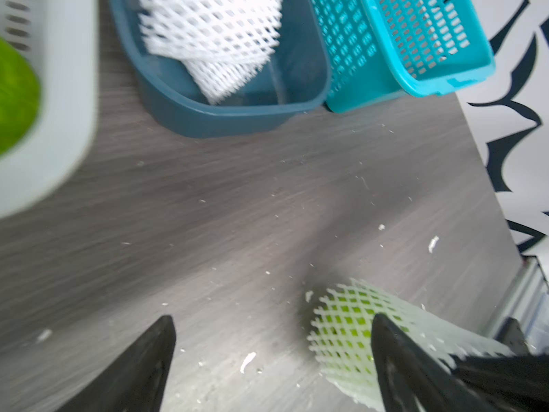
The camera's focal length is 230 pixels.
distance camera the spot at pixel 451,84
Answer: The depth of the spot at pixel 451,84 is 23.3 cm.
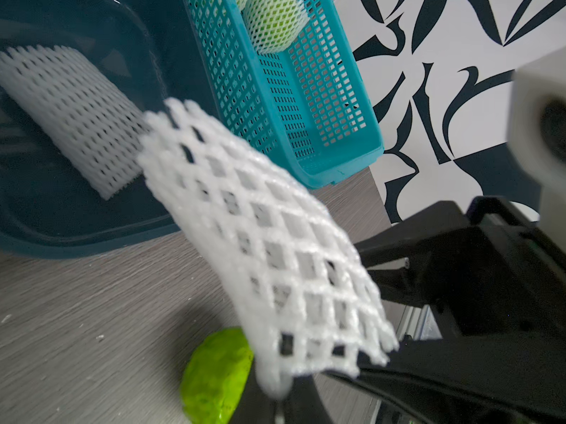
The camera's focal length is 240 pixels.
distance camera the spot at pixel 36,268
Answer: The depth of the spot at pixel 36,268 is 15.4 cm.
